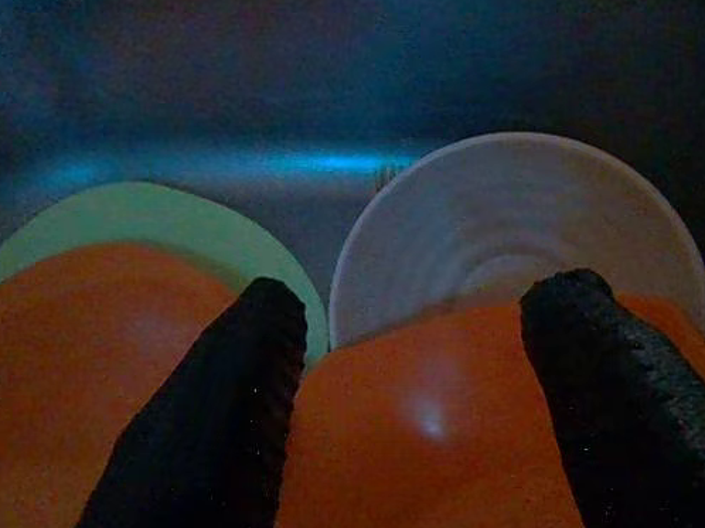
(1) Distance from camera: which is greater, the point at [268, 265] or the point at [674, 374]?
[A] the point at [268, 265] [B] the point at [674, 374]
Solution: A
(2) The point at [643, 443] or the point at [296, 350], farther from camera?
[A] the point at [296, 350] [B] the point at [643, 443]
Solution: A
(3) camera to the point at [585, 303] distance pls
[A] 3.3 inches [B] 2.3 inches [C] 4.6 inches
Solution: A
